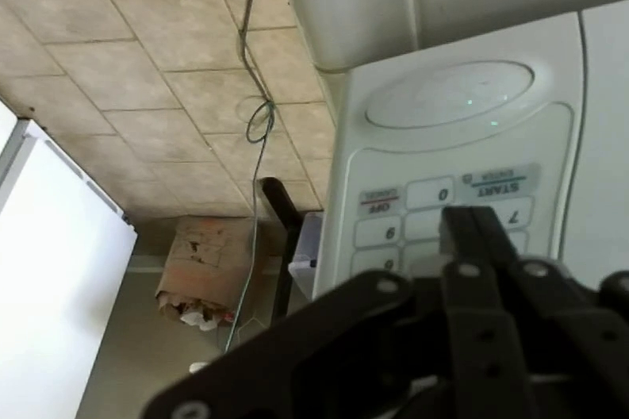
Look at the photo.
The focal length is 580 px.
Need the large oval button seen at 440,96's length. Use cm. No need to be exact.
It comes to about 6 cm.
